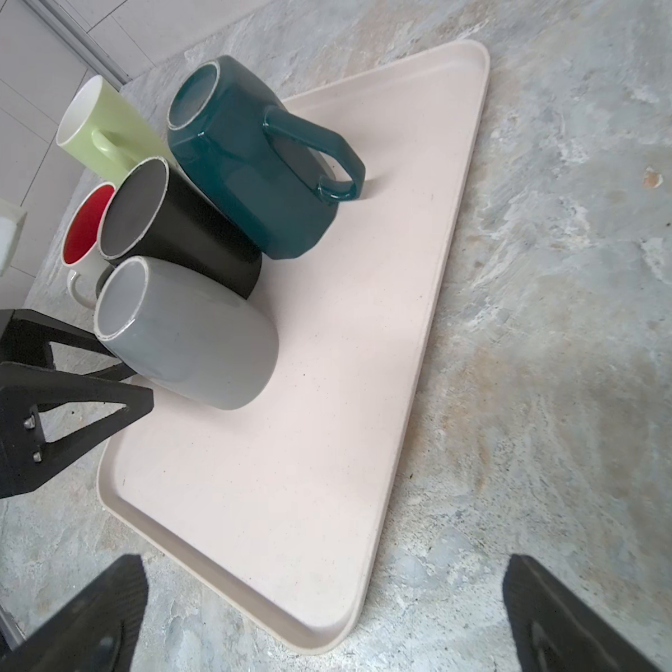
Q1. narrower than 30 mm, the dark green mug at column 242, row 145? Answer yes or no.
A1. no

